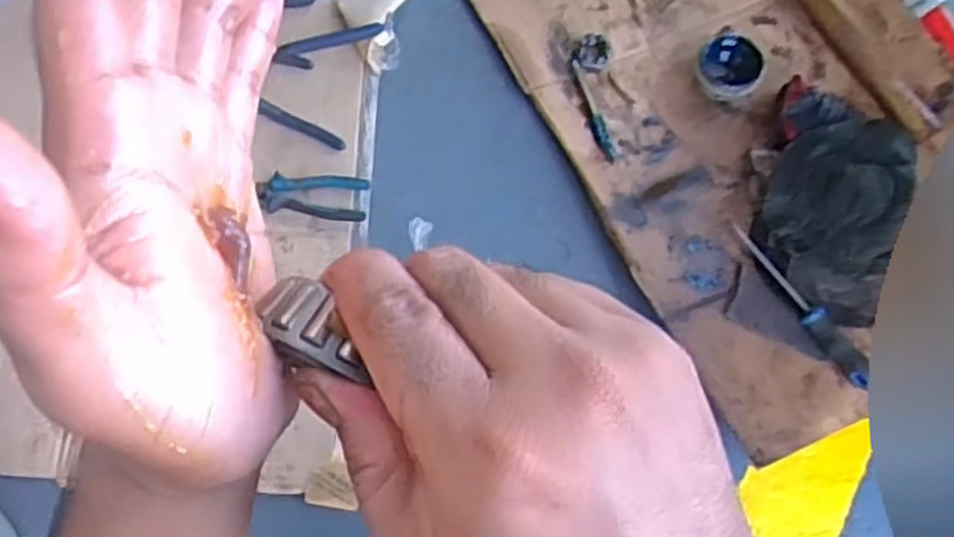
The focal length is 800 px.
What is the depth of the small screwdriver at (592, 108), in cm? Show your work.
Edge pixels: (572, 60), (612, 163)
Real size across the view ≈ 12.4 cm
Size in pixels = √((612 − 572)² + (163 − 60)²) = 110 px
Distance = focal length × real size ÷ size in pixels = 800 × 12.4 ÷ 110 = 90.2 cm
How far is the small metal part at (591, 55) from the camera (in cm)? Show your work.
Edge pixels: (571, 53), (611, 53)
Real size across the view ≈ 4.6 cm
Size in pixels = 611 − 571 = 40 px
Distance = focal length × real size ÷ size in pixels = 800 × 4.6 ÷ 40 = 92.0 cm
